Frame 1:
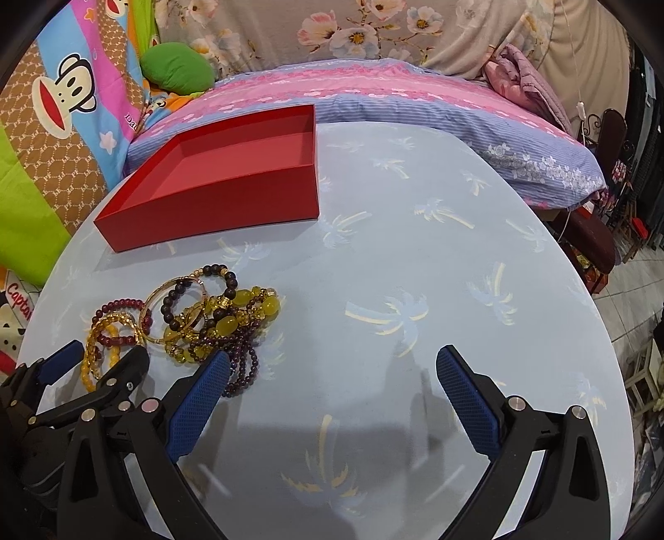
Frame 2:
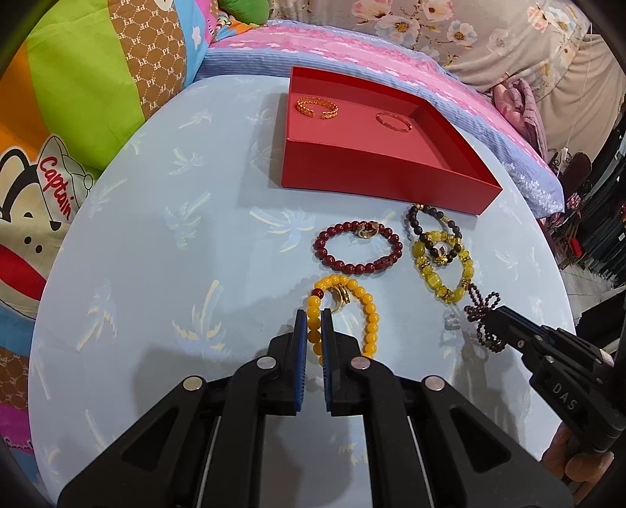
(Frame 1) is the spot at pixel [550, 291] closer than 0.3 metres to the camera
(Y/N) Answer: Y
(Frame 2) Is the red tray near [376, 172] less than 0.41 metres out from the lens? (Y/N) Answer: Y
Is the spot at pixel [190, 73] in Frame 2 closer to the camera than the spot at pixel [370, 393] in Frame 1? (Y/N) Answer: N
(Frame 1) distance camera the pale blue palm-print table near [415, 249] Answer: 0.185 metres
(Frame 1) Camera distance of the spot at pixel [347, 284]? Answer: 0.170 metres
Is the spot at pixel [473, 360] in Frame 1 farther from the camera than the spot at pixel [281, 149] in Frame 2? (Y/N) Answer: N
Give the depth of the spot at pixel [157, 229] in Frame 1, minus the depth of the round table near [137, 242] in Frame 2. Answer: 0.050 metres
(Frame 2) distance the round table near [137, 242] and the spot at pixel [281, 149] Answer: 0.167 metres
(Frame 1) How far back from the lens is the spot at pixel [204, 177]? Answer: 0.290 metres
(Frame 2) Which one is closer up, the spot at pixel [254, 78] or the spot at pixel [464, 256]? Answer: The spot at pixel [464, 256]
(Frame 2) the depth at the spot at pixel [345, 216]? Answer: 0.201 metres
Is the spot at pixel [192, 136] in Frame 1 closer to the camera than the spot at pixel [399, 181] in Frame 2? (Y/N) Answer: N
